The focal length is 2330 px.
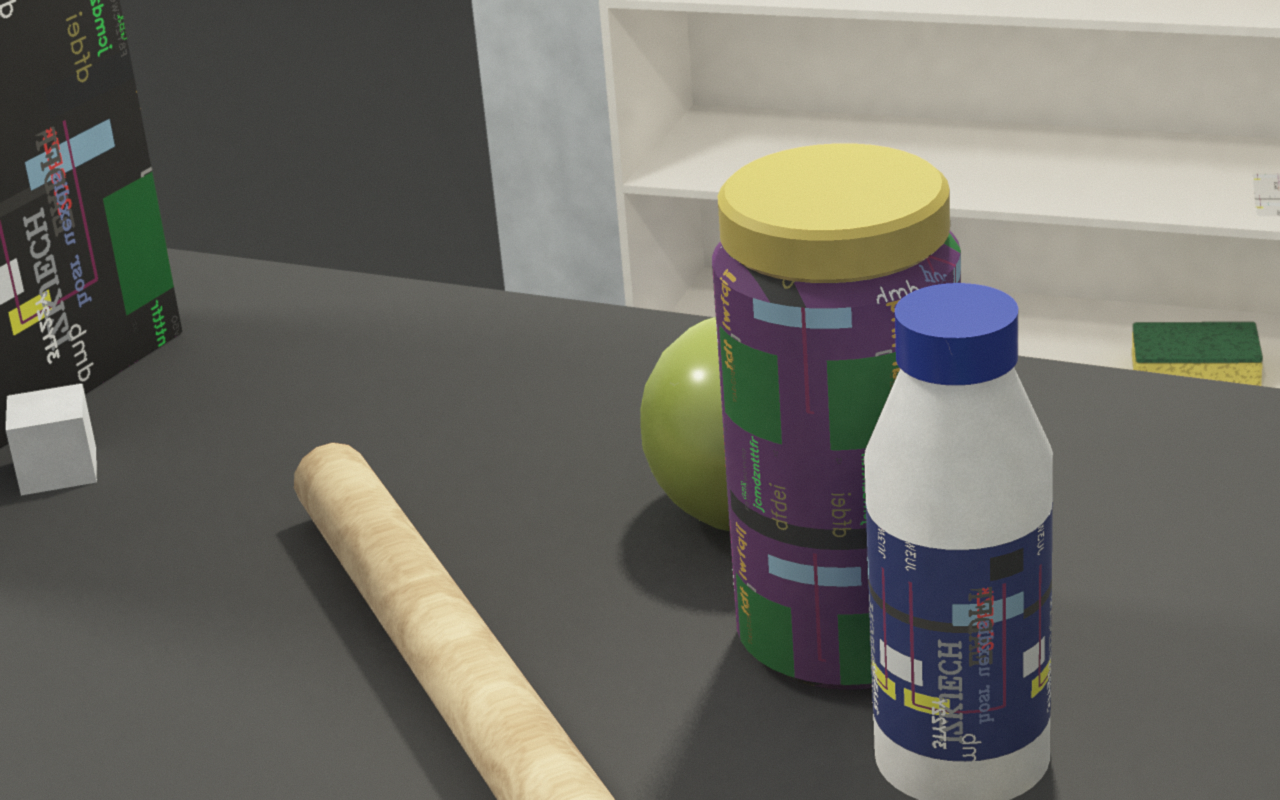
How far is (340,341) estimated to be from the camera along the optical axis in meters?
0.885

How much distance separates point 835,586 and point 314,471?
0.195m

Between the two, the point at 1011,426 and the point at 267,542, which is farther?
the point at 267,542

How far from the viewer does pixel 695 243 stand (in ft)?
7.367

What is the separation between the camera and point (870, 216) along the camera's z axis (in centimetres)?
59.9

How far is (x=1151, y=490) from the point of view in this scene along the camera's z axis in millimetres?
745

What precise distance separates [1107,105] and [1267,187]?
188 millimetres

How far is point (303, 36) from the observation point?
352.2cm

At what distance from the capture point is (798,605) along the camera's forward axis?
2.121 ft

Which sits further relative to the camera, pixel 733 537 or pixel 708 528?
pixel 708 528

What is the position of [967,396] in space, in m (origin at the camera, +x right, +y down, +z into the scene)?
(0.079, -0.001, 0.565)

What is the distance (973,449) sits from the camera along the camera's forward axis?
0.567 metres

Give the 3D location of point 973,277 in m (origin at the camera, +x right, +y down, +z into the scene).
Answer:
(0.313, -0.115, 2.185)

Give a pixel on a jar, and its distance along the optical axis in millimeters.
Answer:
(814, 382), 610 millimeters

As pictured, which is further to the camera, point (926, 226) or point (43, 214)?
point (43, 214)

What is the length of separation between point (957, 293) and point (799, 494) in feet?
0.266

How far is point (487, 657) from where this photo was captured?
64.6 centimetres

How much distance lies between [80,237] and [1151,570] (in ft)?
1.308
